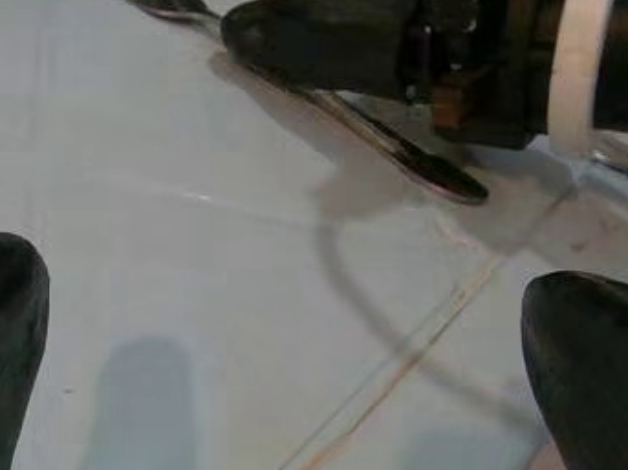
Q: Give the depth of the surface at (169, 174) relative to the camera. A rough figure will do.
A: 19 centimetres.
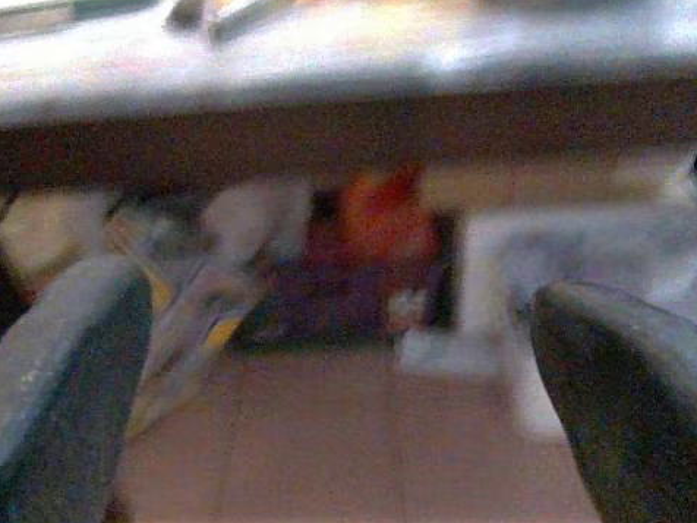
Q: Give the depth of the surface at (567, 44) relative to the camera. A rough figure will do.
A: 37 centimetres.
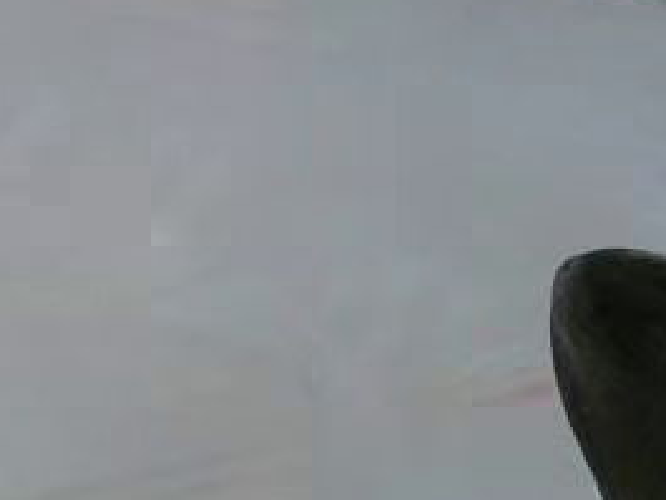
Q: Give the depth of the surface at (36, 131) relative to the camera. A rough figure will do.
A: 25 centimetres.
